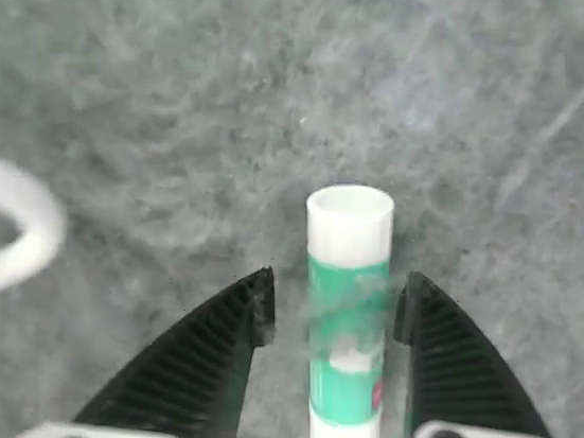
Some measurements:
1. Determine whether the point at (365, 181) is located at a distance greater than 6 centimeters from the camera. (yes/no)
Yes
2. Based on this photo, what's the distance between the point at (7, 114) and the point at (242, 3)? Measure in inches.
About 2.5 inches
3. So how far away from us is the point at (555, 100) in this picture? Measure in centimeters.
About 11.1 centimeters
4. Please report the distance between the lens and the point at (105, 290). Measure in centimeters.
About 13.7 centimeters
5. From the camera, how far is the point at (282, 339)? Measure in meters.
About 0.133 meters
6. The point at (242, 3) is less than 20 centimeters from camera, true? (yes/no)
Yes
